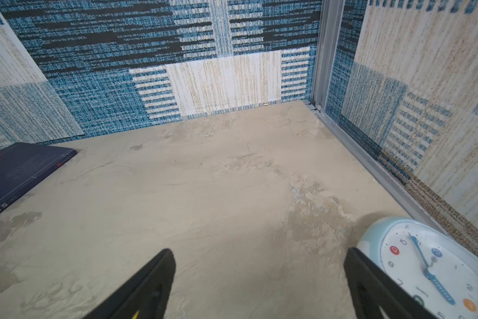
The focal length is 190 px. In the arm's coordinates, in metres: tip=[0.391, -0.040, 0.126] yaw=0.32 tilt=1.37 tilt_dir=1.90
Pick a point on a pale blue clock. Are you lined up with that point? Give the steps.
Pale blue clock: at (434, 272)
Going straight down, the gripper lands: below the picture
Gap right in the picture ≈ 0.147 m
Gap up in the picture ≈ 0.027 m
Picture right, in the arm's axes = (cos(yaw), sin(yaw)) = (cos(0.32), sin(0.32)) = (0.949, 0.315)
Picture up, in the arm's axes = (-sin(yaw), cos(yaw)) = (-0.315, 0.949)
Move = gap right * picture right + gap up * picture up = 0.147 * (0.949, 0.315) + 0.027 * (-0.315, 0.949) = (0.131, 0.072) m
Target = tip + move = (0.391, -0.040) + (0.131, 0.072) = (0.522, 0.032) m
Distance to move = sqrt(0.131^2 + 0.072^2) = 0.149 m
Lined up (within 0.02 m)? 0.149 >= 0.02, so no
